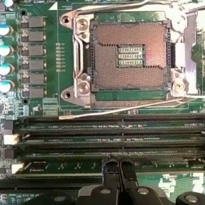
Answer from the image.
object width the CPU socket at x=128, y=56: 5.8 cm
